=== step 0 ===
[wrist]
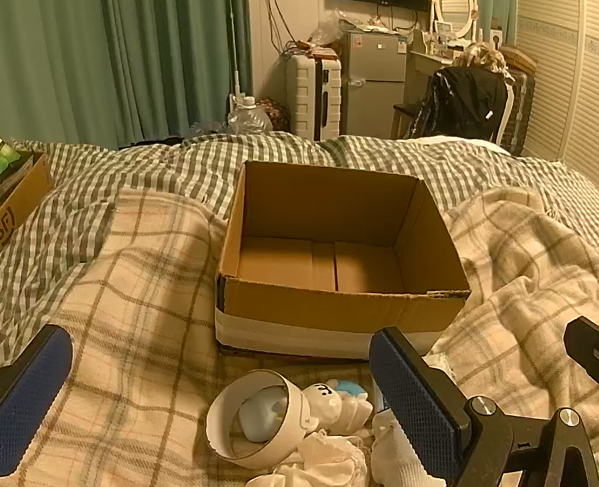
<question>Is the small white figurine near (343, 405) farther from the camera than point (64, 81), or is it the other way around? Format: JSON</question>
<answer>{"result": "point (64, 81)"}</answer>
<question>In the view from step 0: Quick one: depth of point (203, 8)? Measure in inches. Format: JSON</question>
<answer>{"result_in": 76.9}</answer>
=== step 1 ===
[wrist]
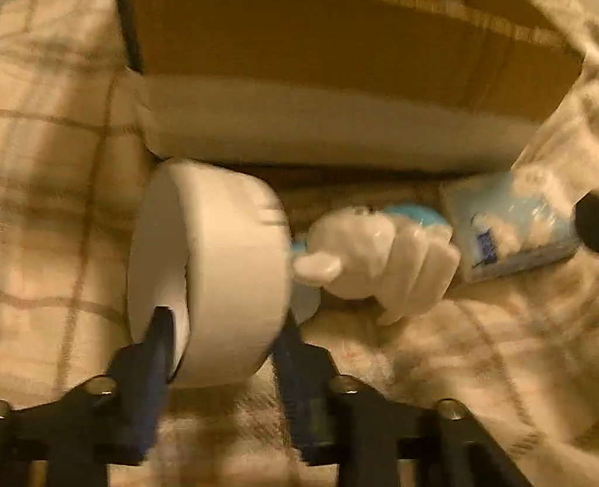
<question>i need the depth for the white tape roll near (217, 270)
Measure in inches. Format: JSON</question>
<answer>{"result_in": 3.9}</answer>
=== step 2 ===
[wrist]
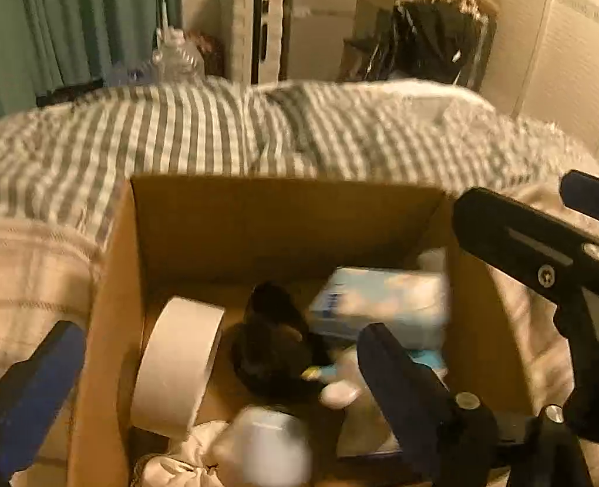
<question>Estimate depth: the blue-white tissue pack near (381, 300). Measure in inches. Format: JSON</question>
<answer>{"result_in": 7.9}</answer>
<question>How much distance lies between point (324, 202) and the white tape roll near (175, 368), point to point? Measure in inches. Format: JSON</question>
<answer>{"result_in": 5.3}</answer>
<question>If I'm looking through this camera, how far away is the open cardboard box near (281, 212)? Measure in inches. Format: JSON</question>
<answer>{"result_in": 9.0}</answer>
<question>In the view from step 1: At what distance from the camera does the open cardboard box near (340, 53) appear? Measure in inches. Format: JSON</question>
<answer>{"result_in": 4.6}</answer>
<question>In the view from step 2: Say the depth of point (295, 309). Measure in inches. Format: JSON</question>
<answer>{"result_in": 8.9}</answer>
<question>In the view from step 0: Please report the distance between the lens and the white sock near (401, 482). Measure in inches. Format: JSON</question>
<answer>{"result_in": 7.8}</answer>
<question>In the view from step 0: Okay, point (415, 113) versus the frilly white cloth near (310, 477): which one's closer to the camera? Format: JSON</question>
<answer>{"result": "frilly white cloth near (310, 477)"}</answer>
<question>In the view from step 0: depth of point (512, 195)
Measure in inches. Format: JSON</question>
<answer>{"result_in": 18.9}</answer>
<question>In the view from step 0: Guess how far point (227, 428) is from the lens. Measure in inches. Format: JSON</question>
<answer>{"result_in": 11.2}</answer>
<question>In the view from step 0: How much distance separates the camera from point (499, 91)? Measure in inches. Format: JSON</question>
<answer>{"result_in": 54.6}</answer>
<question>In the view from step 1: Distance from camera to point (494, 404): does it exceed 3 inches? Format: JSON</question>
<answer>{"result": true}</answer>
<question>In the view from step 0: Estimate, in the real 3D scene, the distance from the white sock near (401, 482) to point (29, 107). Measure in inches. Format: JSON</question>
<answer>{"result_in": 54.9}</answer>
